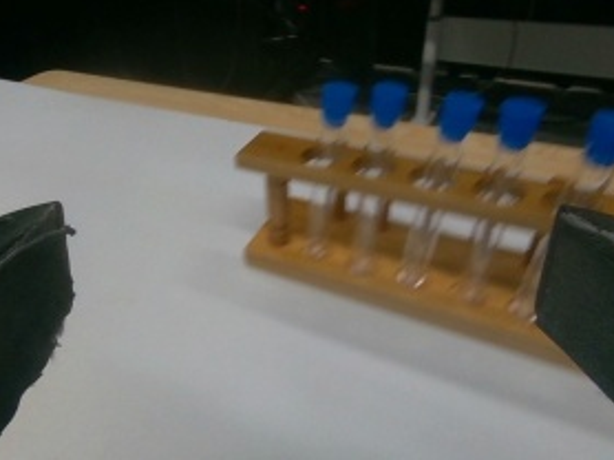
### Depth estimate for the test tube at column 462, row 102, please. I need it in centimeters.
21.7

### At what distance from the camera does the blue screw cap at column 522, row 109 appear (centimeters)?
20.7

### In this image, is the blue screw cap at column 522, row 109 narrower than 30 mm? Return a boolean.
True

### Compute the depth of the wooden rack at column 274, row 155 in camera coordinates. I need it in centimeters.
26.9

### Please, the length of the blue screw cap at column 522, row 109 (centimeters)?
2.4

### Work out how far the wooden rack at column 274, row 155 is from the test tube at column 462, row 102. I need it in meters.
0.100

